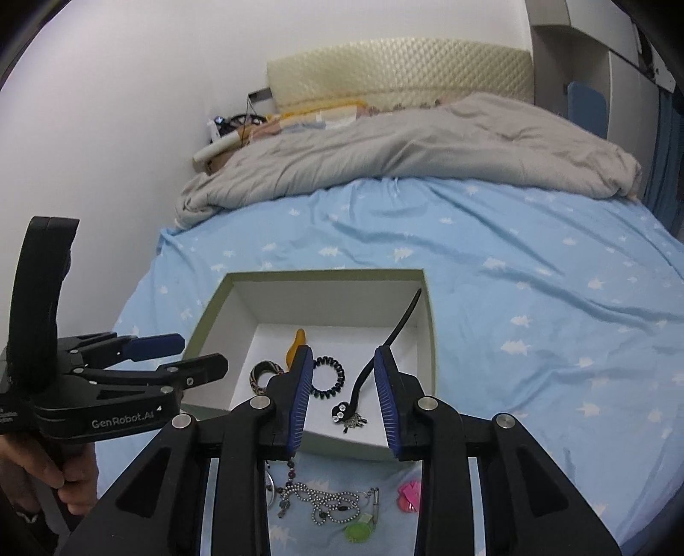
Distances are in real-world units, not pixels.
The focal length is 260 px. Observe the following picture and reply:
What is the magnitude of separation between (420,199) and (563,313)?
0.386 meters

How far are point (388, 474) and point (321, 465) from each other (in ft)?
0.239

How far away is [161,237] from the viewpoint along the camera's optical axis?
2.258ft

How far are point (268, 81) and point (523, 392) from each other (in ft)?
6.522

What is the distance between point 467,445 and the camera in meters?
0.061

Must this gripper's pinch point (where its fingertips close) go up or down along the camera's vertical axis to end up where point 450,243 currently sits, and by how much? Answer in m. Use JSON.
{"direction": "up", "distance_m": 0.109}

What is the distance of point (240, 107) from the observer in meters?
1.497

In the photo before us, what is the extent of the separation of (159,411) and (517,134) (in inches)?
43.86

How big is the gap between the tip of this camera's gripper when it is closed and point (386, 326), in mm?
227

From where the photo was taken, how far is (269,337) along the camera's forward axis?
0.371 m

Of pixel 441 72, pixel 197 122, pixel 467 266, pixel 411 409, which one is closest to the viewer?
pixel 411 409

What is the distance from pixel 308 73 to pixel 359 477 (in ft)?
6.102

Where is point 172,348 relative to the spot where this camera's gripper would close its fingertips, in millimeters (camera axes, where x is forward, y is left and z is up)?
(60, 144, -17)

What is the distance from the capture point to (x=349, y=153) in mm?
634

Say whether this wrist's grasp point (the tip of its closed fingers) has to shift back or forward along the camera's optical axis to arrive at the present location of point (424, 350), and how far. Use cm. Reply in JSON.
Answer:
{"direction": "forward", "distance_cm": 12.5}

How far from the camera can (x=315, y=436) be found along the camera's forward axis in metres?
0.168

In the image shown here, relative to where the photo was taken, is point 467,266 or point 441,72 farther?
point 441,72

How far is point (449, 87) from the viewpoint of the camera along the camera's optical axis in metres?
1.173

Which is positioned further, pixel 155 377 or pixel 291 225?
pixel 291 225

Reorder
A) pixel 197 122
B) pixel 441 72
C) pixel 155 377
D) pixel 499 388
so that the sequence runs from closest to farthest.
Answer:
pixel 155 377
pixel 499 388
pixel 441 72
pixel 197 122

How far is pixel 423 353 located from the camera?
10.54 inches

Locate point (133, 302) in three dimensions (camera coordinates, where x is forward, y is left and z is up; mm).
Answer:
(519, 523, -42)

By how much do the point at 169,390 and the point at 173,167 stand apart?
1526 mm

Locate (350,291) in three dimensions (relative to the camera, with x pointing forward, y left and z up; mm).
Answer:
(304, -13, -6)

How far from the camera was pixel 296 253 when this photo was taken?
0.496m

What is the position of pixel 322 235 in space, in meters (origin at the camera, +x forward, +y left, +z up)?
(0.509, 0.032, 0.098)
